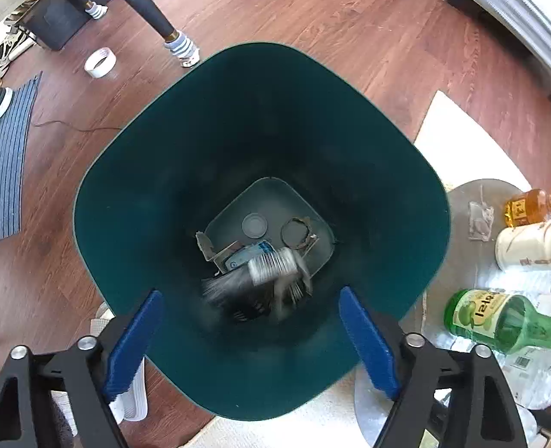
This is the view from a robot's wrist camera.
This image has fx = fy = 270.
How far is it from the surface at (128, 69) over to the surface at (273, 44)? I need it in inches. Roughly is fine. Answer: about 21in
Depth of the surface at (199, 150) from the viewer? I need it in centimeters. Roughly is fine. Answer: about 26cm
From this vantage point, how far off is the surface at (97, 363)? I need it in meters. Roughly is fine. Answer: about 0.06m
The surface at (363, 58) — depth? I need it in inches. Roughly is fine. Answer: about 19in
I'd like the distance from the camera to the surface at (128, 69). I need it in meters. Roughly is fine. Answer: about 0.49m
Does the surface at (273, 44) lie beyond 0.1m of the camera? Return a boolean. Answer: true
